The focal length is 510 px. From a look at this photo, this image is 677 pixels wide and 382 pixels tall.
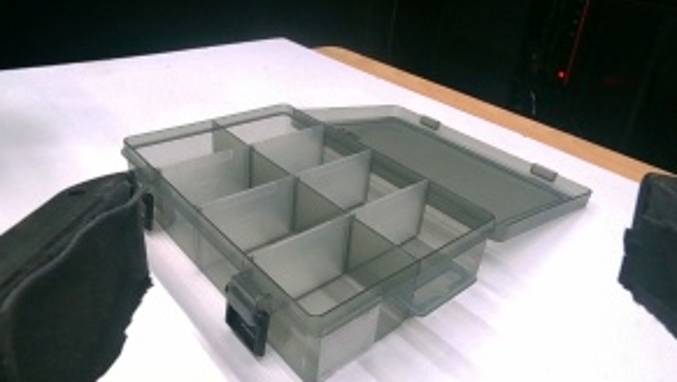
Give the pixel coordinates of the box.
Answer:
(312,215)

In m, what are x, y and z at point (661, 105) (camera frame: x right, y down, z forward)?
(1.070, -0.281, 1.646)

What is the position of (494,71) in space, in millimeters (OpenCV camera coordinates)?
(495, -381, 1581)

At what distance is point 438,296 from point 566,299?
0.105m

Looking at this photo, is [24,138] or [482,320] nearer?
[482,320]

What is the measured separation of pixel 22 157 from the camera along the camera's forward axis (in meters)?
0.373

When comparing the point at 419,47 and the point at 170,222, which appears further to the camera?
the point at 419,47

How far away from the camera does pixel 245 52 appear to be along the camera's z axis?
655 millimetres

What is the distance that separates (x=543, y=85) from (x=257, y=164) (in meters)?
1.786

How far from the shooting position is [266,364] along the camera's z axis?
0.231 metres

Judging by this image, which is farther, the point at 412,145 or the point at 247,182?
the point at 412,145

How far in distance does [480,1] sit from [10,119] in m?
1.414

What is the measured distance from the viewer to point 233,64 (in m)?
0.605

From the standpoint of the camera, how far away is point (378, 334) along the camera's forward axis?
0.243 m

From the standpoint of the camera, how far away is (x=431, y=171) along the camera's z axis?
396 millimetres

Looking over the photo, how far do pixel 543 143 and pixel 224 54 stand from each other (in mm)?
394

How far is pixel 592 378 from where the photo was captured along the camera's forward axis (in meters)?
0.244

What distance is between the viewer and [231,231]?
0.279 meters
